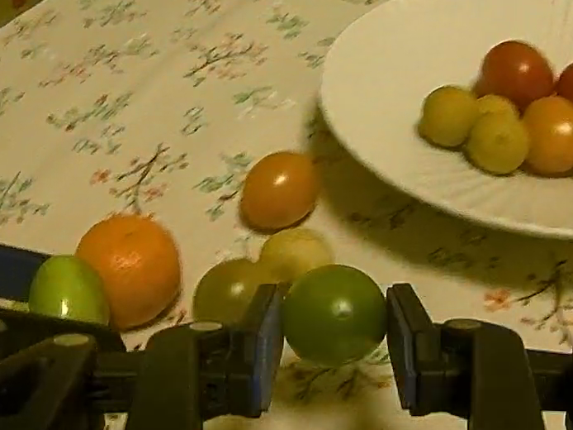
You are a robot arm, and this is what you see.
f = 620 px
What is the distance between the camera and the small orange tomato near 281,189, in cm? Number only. 25
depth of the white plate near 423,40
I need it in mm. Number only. 322
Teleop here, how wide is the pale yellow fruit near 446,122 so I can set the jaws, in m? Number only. 0.02
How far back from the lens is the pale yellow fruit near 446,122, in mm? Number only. 256
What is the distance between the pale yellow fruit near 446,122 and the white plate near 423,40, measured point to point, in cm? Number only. 8
